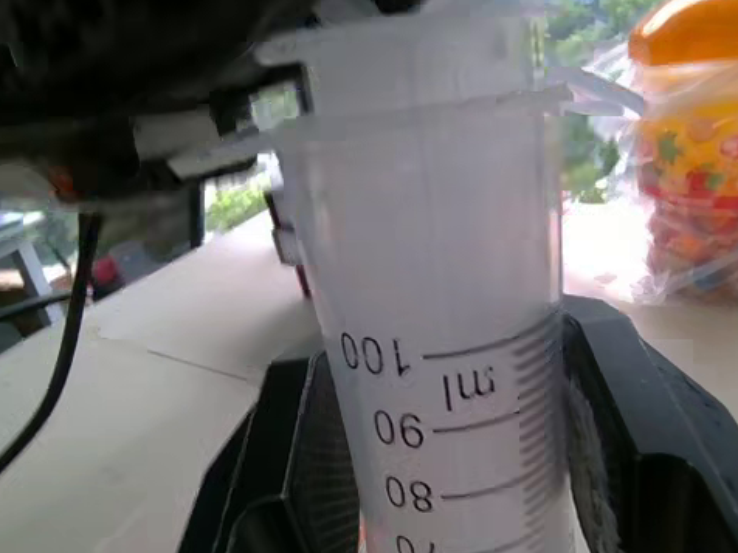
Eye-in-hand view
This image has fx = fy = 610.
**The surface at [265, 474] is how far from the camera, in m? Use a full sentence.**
The estimated depth of the surface at [265, 474] from the camera is 0.064 m.

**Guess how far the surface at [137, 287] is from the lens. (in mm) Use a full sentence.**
Relative to the camera, the surface at [137, 287] sits at a depth of 669 mm.

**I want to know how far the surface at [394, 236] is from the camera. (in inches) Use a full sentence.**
The estimated depth of the surface at [394, 236] from the camera is 2.7 in.

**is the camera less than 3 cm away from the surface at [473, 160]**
no

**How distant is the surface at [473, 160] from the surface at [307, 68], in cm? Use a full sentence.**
The segment joining the surface at [307, 68] and the surface at [473, 160] has a length of 2.2 cm.

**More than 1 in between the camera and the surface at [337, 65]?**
yes

